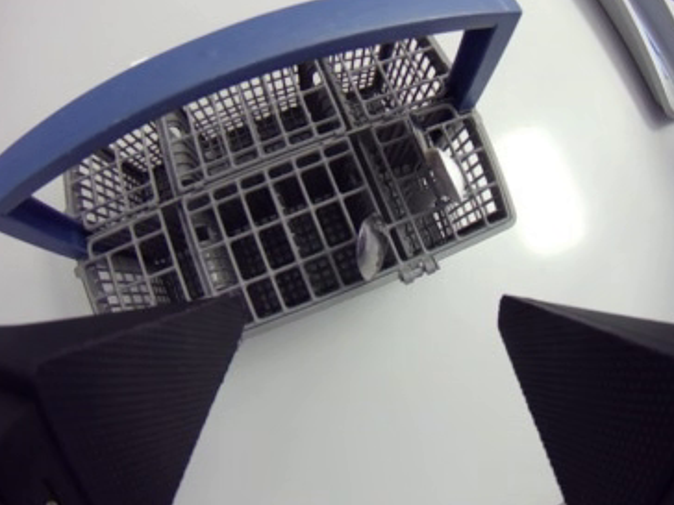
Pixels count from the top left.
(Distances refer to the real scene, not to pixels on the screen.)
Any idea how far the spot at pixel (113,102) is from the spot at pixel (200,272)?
About 10.7 cm.
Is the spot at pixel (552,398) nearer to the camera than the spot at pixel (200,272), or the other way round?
The spot at pixel (552,398).
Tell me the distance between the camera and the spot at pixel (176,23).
About 33.5 cm.
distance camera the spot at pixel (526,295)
About 31.3 cm.
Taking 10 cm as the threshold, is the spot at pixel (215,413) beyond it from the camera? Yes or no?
Yes.
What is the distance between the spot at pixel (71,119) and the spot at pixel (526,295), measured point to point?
About 32.2 cm.
